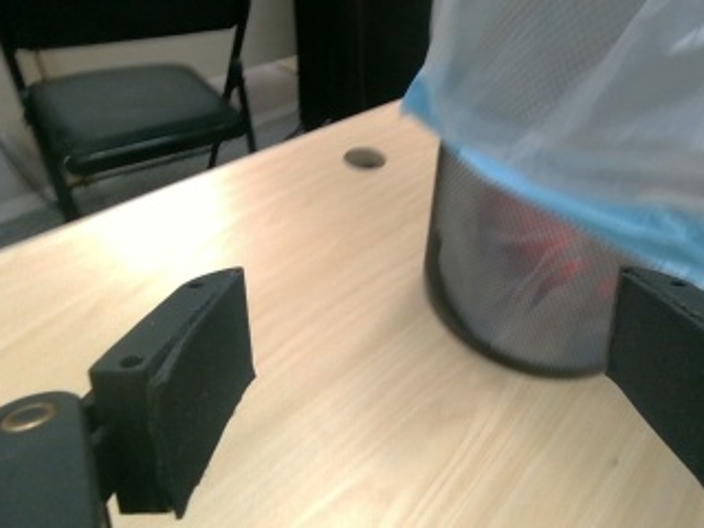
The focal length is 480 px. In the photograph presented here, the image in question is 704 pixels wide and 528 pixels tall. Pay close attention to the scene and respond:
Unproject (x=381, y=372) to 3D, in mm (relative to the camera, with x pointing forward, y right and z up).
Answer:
(341, 22, -78)

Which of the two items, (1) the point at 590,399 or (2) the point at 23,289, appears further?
(2) the point at 23,289

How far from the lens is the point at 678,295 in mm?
80

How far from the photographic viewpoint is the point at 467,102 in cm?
24.6

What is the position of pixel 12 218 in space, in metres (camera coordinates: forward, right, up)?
(1.403, -0.956, 0.128)

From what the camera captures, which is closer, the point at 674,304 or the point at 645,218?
the point at 674,304

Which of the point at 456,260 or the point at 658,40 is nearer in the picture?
the point at 658,40

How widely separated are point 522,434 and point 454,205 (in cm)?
15.9

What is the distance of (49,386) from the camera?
0.321 metres

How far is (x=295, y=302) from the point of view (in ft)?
1.267

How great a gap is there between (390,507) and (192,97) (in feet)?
3.678

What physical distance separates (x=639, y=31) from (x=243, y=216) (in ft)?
1.199

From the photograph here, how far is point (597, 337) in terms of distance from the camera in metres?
0.311

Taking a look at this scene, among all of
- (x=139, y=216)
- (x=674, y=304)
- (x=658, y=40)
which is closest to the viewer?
(x=674, y=304)

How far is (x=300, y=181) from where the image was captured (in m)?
0.514

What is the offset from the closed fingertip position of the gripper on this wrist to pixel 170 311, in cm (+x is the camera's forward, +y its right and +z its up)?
(-3.3, -4.7, 0.0)

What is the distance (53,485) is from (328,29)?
1.651m

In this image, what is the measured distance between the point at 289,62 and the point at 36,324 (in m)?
1.901

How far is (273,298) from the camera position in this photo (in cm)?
38.8

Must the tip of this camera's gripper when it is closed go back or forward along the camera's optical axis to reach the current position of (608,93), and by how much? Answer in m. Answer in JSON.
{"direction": "forward", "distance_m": 0.069}

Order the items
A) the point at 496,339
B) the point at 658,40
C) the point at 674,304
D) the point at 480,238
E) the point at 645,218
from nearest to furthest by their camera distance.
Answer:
the point at 674,304, the point at 658,40, the point at 645,218, the point at 480,238, the point at 496,339

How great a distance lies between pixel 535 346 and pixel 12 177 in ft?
5.642

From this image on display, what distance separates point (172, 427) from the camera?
69 millimetres

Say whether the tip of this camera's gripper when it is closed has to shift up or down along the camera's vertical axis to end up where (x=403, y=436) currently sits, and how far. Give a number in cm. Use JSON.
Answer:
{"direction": "down", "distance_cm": 10.3}

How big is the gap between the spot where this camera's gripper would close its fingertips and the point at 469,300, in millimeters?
241

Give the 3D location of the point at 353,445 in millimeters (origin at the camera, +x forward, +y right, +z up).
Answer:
(299, 1, -114)

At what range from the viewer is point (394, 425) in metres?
0.311
